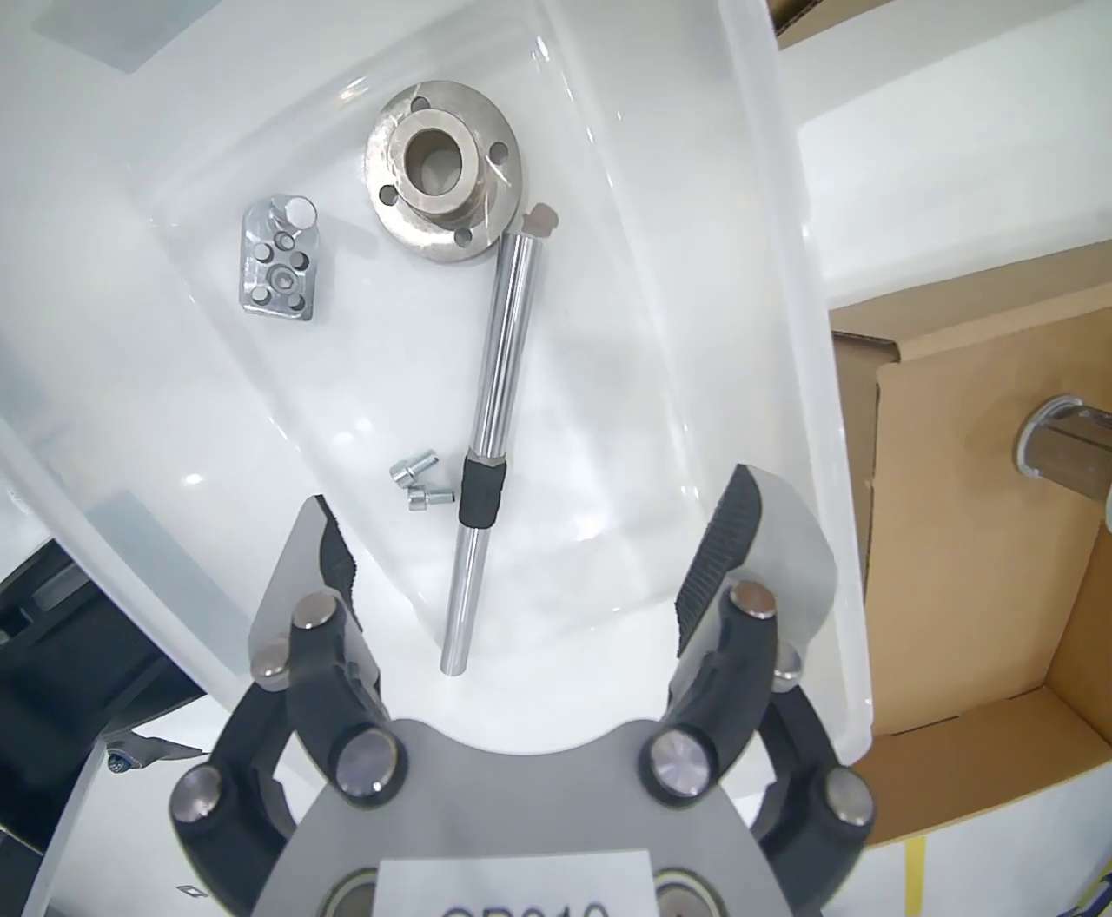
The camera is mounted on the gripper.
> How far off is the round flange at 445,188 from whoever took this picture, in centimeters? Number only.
14.9
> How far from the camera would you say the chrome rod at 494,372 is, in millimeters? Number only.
181
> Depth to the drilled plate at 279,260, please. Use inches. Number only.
6.3
